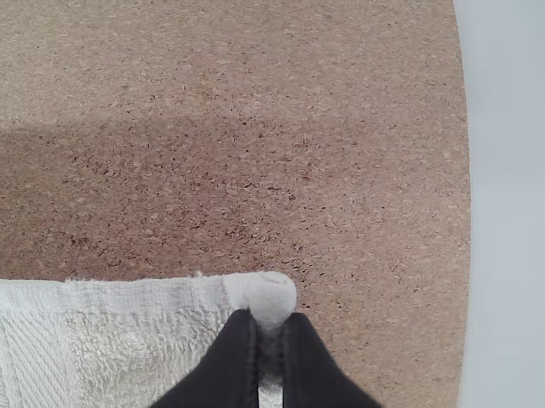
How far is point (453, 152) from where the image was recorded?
0.499ft

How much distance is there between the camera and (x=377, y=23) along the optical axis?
0.152 meters

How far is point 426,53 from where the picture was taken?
15.3 centimetres

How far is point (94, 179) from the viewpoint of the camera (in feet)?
0.460

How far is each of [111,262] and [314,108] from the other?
8.1cm

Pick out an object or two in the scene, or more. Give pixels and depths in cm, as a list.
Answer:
- towel (127, 337): 13.8 cm

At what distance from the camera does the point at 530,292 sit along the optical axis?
0.506 feet

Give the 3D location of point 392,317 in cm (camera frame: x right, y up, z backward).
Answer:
(3.7, -3.4, -14.7)

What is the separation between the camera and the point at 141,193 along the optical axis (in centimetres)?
14.2

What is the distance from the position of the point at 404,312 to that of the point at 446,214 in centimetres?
3.6

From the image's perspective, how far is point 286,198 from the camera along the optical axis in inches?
5.74

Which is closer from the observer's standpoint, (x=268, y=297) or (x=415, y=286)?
(x=268, y=297)

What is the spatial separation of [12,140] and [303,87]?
0.339 ft

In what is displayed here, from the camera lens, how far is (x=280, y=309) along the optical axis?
98 millimetres

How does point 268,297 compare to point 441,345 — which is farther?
point 441,345

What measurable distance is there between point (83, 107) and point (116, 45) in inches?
0.97

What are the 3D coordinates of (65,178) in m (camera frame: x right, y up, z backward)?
(-0.070, 0.012, -0.139)
